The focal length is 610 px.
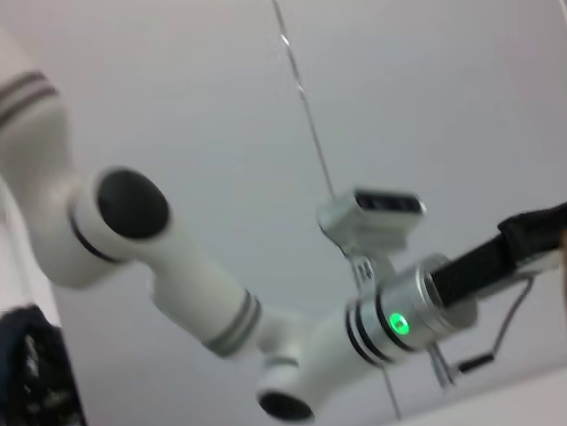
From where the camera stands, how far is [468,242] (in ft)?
2.916

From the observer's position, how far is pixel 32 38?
87.2cm

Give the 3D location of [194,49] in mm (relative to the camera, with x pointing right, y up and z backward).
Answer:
(-125, 231, -879)

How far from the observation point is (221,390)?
2.885 feet

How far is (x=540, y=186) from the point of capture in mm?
894

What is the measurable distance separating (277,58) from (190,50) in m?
0.123

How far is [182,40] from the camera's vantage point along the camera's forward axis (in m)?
0.878

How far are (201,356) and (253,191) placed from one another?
24.5 centimetres

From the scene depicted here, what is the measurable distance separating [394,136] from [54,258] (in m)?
0.545

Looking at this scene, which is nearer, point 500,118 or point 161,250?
point 161,250

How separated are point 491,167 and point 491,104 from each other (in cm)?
9.2

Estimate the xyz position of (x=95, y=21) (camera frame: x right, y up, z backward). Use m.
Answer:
(-0.262, 0.266, -0.874)

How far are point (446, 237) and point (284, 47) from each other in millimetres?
361

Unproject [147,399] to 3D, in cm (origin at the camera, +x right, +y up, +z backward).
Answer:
(-19.0, -26.1, -87.6)

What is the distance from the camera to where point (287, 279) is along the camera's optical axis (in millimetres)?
879

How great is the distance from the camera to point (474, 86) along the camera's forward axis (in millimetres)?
892

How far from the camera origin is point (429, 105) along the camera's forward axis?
2.918ft

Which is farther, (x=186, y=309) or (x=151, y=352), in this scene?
(x=151, y=352)

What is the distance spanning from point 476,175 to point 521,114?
0.112 m

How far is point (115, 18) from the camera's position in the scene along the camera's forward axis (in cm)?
87.5

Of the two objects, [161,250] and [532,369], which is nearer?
[161,250]
